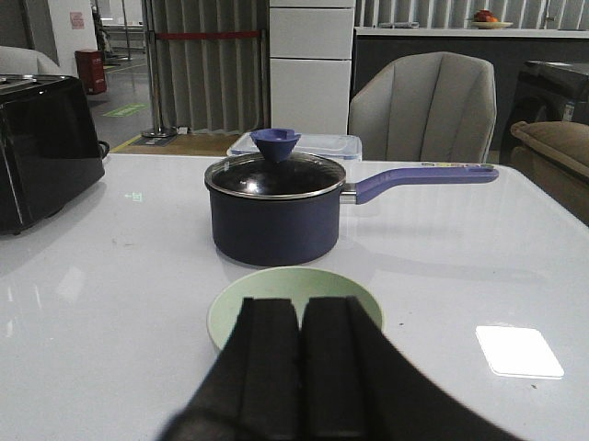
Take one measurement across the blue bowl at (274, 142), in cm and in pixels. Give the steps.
Real size ≈ 4.2 cm
Edge pixels: (275, 129), (275, 162)
Apparent size = 162 - 129 = 33 px
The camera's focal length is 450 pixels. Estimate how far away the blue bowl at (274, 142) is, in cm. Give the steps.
Depth = focal length · real size / apparent size = 450 · 4.2 / 33 = 57.3 cm
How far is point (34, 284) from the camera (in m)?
0.491
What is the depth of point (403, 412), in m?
0.073
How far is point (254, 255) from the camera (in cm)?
52.7
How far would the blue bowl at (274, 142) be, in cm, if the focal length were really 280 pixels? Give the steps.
Depth = focal length · real size / apparent size = 280 · 4.2 / 33 = 35.6 cm
